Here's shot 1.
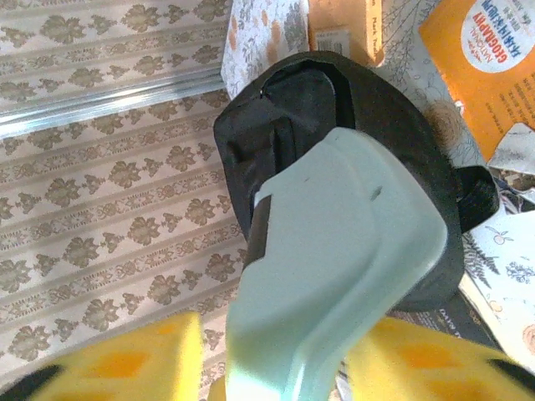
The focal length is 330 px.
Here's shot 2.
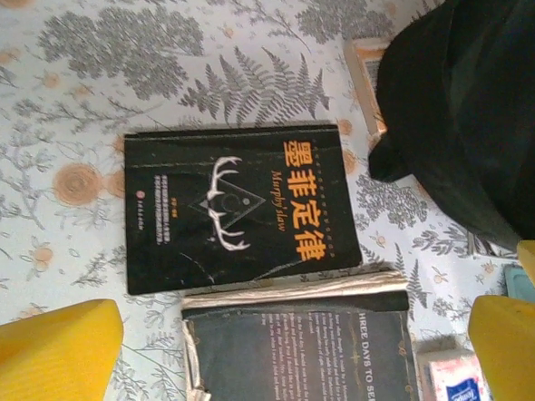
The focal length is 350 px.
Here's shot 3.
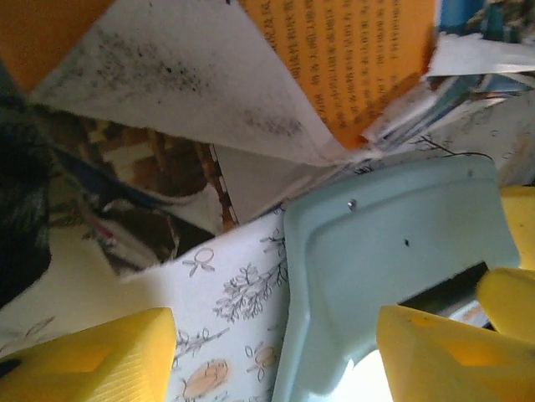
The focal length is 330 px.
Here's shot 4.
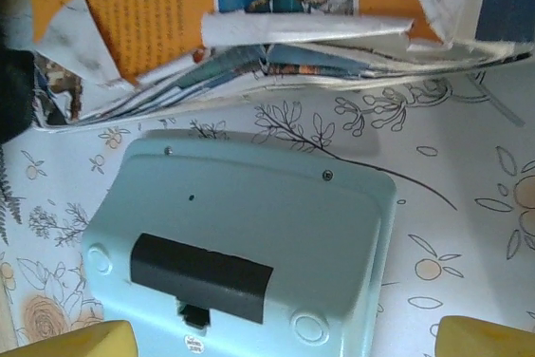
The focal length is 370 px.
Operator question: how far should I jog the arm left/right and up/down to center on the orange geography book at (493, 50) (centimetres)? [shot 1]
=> 14.5 right, 7.1 up
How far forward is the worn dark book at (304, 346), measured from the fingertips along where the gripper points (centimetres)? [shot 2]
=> 15.0
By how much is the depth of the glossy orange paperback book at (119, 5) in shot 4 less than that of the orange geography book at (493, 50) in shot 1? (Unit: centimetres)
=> 5.4
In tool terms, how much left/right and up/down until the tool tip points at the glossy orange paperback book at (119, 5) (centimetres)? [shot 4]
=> 6.9 left, 7.9 up
